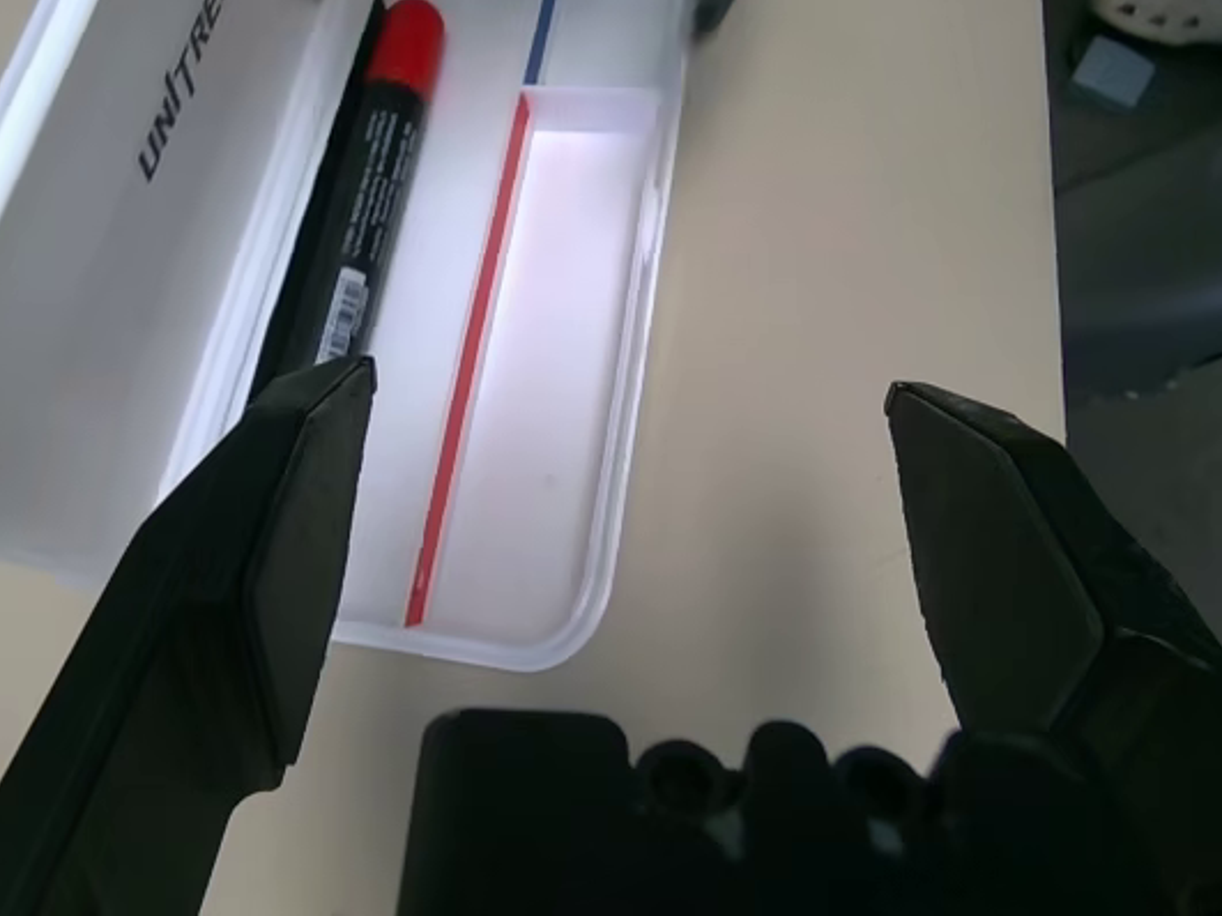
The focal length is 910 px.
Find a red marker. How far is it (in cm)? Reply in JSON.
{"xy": [371, 157], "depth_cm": 22.4}
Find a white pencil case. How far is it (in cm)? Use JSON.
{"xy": [594, 569], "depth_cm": 18.7}
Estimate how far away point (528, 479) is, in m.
0.198
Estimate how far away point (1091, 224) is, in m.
0.395
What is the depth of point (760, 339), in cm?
20.5
